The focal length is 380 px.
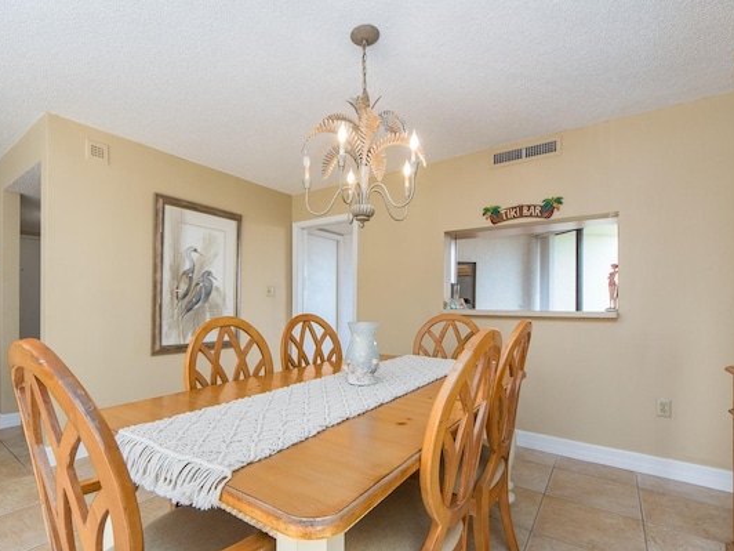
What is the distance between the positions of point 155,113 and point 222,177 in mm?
1057

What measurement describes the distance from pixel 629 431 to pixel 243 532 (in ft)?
8.15

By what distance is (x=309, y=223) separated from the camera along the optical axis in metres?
4.15

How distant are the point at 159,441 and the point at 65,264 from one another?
2.16 metres

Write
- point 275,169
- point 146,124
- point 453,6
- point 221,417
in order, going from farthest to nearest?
point 275,169
point 146,124
point 453,6
point 221,417

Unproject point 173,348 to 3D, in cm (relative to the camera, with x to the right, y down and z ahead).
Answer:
(-157, 60, 305)

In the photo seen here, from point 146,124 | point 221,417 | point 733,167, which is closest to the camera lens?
point 221,417

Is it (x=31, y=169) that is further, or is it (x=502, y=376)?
(x=31, y=169)

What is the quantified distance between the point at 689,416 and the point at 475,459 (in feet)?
6.71

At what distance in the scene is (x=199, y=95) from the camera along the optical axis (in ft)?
7.41

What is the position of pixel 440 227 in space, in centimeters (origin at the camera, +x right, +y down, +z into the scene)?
(62, -40, 321)

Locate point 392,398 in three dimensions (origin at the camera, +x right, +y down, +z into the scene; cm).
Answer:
(9, 46, 139)

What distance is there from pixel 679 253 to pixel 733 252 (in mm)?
236

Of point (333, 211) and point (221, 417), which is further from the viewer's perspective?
point (333, 211)

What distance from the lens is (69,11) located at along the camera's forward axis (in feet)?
5.25

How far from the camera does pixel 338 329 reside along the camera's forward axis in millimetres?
5040

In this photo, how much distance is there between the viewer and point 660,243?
2359 mm

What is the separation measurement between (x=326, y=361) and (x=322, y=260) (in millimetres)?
2502

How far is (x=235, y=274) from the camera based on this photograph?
358cm

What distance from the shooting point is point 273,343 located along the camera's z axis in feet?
13.2

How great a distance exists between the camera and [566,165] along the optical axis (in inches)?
106

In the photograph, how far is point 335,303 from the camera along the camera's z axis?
16.3 feet

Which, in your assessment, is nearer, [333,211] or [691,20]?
[691,20]
